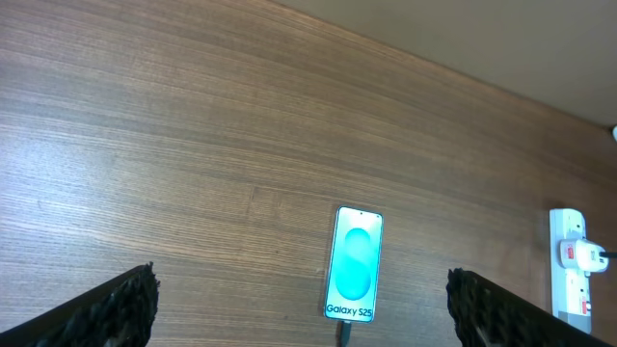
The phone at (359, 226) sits 34.7 centimeters from the gripper's fingertips.
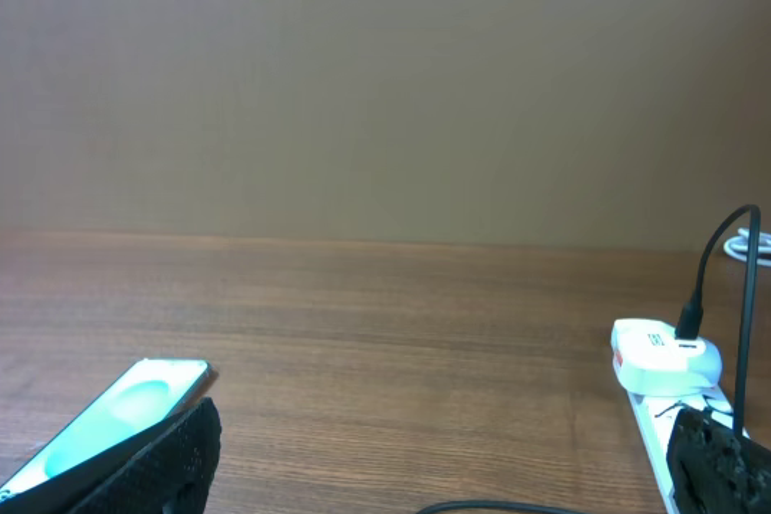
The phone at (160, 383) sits 36.7 centimeters from the gripper's fingertips.
